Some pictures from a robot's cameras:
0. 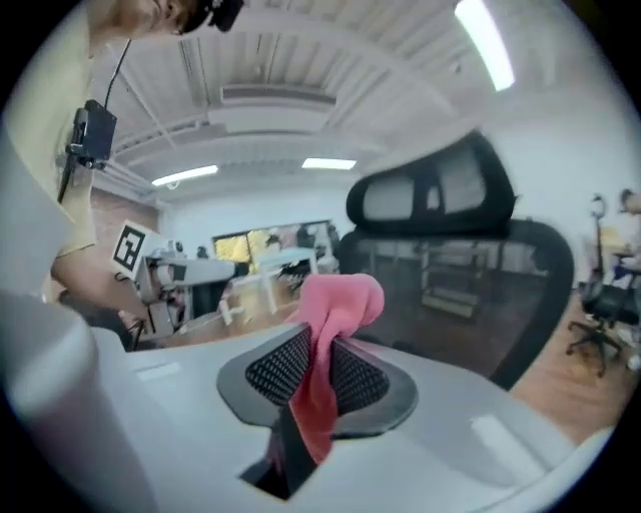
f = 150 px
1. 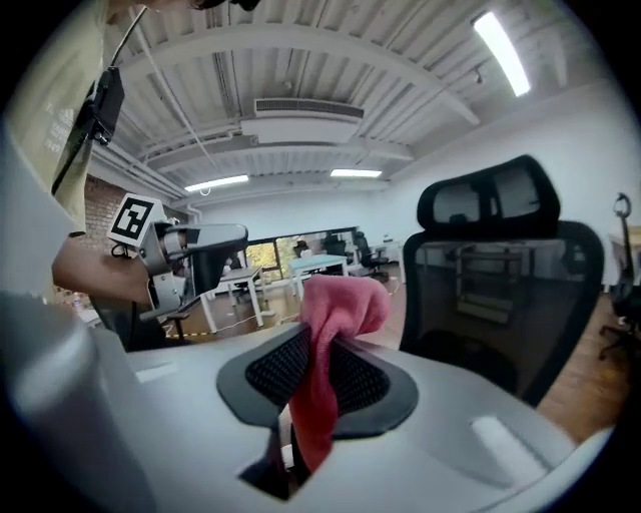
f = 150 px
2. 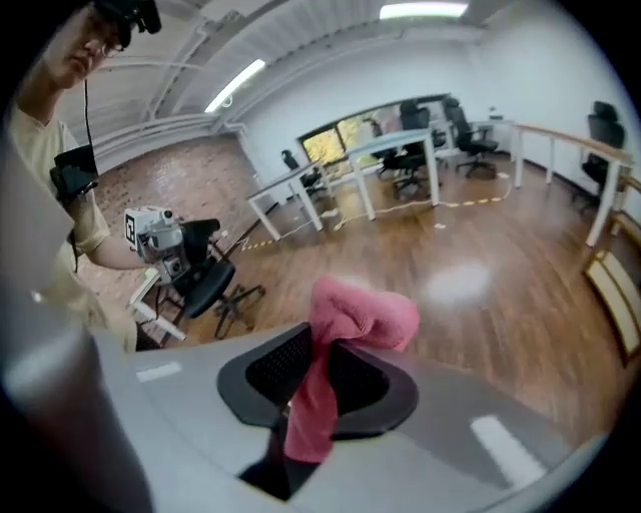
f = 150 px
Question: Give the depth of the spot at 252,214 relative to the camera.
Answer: ~3.29 m

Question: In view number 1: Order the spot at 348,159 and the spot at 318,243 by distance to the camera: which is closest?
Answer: the spot at 348,159

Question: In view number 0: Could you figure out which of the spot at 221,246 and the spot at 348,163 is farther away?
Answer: the spot at 221,246

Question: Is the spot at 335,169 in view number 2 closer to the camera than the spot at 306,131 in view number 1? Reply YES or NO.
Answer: NO

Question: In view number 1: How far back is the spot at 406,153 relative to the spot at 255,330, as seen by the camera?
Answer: ~1.01 m

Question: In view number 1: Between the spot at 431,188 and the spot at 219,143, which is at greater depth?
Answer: the spot at 219,143

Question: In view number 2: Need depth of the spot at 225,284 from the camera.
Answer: ~0.95 m

